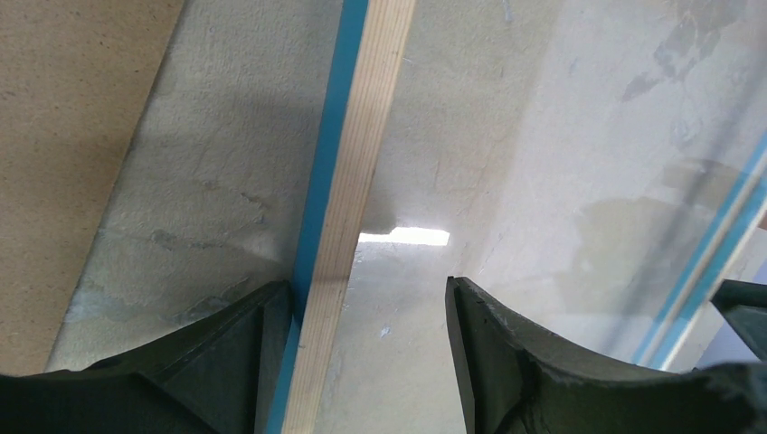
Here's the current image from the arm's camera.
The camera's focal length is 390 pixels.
the brown hardboard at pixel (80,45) camera depth (cm):
9
lateral move to align with the brown hardboard (cm; count right as positive):
-6
